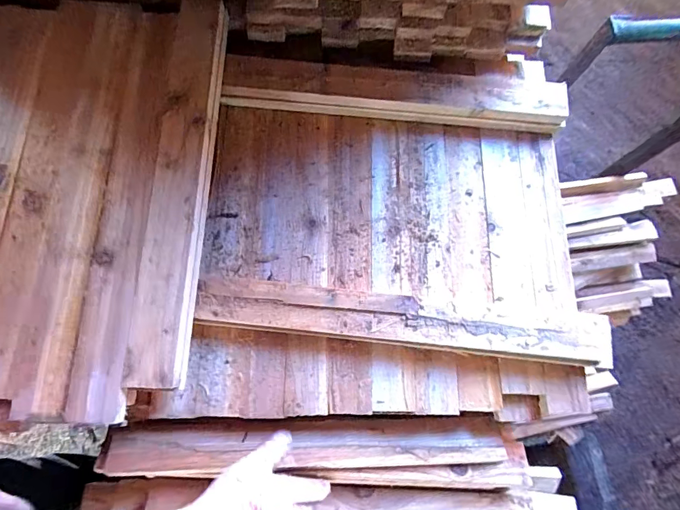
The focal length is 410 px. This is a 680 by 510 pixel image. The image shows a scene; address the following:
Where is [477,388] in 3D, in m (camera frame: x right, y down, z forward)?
(0.164, 0.159, 0.490)

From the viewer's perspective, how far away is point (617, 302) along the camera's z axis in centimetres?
124.7

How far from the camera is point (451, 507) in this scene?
53.2 cm

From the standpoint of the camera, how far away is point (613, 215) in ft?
3.946

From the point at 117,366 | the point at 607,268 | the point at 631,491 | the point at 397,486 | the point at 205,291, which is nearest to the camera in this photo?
the point at 117,366

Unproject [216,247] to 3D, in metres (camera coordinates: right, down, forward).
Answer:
(-0.159, -0.010, 0.533)

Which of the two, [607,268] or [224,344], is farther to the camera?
[607,268]

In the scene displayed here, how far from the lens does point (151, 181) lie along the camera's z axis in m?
0.474

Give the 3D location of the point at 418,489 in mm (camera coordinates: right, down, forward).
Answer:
(103, 308, 542)

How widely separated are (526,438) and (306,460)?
4.398 ft

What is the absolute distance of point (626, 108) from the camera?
220.6 cm

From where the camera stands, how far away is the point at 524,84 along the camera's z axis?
0.573 m

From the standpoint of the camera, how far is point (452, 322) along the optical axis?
0.474 m

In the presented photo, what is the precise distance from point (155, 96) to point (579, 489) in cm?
196.5

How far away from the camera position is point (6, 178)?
468 millimetres

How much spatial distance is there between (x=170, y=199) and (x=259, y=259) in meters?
0.128

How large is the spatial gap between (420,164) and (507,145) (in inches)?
5.07

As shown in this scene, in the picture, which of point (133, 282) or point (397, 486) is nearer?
point (133, 282)

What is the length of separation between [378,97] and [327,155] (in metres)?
0.105

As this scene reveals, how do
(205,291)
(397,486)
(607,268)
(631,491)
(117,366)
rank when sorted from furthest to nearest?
(631,491) > (607,268) > (397,486) > (205,291) > (117,366)

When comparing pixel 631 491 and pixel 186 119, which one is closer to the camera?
pixel 186 119

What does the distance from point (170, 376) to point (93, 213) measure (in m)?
0.204

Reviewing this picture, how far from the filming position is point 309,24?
56.8cm
